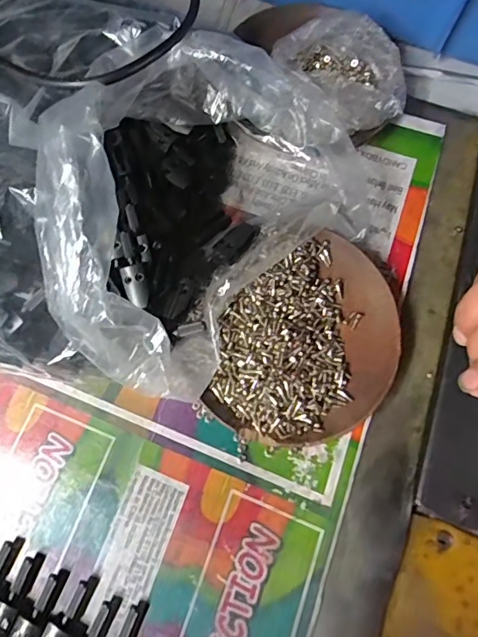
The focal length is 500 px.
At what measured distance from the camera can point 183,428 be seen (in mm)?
275

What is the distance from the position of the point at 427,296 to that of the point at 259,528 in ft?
0.502

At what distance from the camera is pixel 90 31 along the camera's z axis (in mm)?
257

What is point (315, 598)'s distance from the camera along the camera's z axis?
0.256 metres

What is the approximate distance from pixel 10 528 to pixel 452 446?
22.4cm

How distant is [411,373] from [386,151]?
13.7 centimetres

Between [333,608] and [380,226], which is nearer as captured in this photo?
[333,608]

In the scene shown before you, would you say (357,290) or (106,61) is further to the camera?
(357,290)

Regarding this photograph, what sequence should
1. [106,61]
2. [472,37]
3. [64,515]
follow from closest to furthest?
[106,61] → [64,515] → [472,37]

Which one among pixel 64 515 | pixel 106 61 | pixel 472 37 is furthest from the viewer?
pixel 472 37

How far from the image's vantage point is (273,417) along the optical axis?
0.850 ft

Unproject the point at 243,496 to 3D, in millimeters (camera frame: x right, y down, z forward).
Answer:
(2, 87, 268)

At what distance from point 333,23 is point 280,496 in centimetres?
27.2

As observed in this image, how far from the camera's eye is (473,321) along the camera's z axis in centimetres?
25.0

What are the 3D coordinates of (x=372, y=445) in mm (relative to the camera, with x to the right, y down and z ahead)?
(68, 63, 271)

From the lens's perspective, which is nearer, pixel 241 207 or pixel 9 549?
pixel 9 549

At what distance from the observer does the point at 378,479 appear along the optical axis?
0.267 m

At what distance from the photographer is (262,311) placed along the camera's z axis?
26.1 centimetres

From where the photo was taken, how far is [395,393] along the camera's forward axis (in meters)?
0.275

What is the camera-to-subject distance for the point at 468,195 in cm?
30.3

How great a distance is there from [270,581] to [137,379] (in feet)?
0.381

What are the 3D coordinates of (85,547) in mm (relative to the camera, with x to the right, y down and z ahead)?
(-76, 110, 264)

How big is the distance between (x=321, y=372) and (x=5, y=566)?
180 mm
